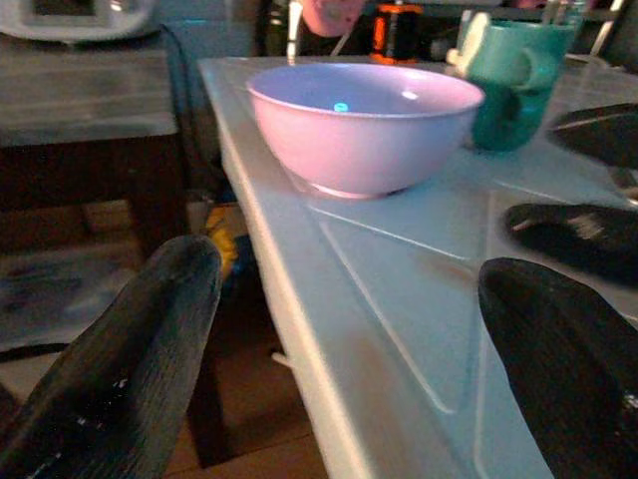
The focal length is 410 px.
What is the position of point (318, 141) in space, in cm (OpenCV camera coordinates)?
(-0.4, -5.0, 20.7)

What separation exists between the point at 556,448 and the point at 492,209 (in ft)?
0.620

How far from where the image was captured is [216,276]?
0.320 feet

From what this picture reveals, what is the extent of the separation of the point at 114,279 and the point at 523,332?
3.018 ft

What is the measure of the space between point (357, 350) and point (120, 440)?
0.340ft

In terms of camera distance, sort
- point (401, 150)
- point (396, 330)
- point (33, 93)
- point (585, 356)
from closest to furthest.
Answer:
point (585, 356) < point (396, 330) < point (401, 150) < point (33, 93)

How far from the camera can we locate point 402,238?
21.3 cm

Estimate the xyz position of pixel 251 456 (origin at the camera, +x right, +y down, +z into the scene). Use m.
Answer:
(-0.151, 0.443, 0.820)

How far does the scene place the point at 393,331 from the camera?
0.158m

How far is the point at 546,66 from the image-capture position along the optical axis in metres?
0.269

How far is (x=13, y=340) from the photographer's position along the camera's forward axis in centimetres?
73.5

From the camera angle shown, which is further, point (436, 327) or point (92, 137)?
point (92, 137)

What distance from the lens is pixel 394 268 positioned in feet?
0.627

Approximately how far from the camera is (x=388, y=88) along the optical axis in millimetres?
292

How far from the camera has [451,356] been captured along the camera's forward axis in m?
0.148

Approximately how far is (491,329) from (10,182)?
43.6 centimetres

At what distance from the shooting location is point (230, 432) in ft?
2.814

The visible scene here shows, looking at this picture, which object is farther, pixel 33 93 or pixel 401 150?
pixel 33 93

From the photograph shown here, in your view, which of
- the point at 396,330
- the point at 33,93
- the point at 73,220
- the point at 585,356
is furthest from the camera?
the point at 73,220

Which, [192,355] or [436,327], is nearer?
[192,355]

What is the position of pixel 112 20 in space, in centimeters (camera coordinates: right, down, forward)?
(-33.8, -34.7, 63.0)

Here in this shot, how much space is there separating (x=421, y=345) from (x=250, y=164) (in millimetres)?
189
